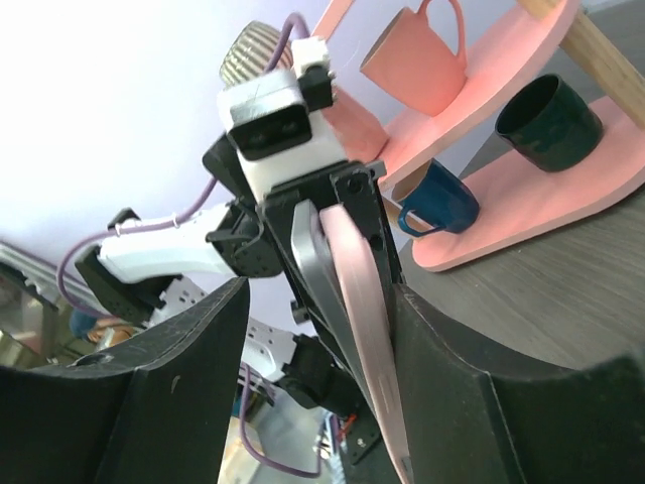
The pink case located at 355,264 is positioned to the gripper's right.
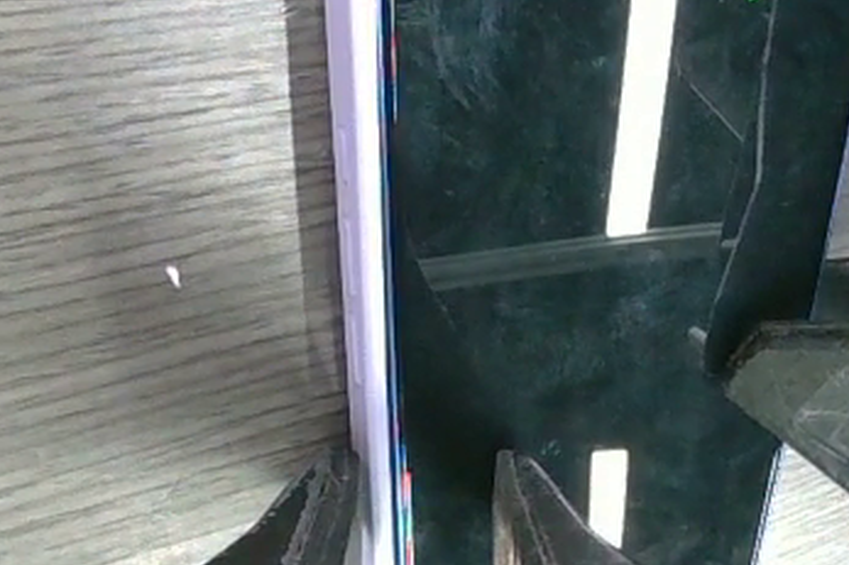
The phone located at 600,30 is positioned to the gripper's right.
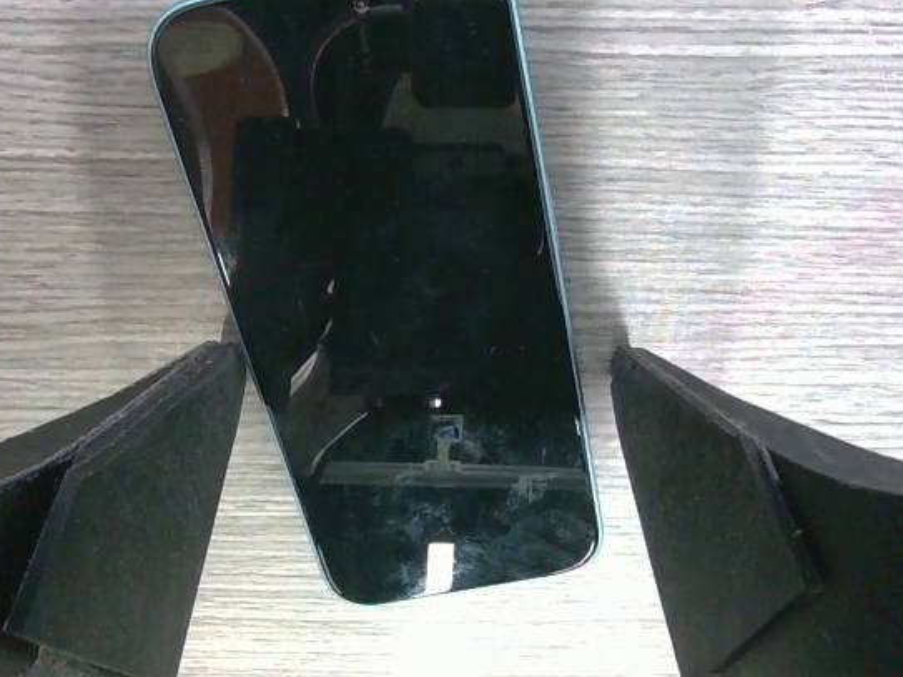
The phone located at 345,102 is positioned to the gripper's left.
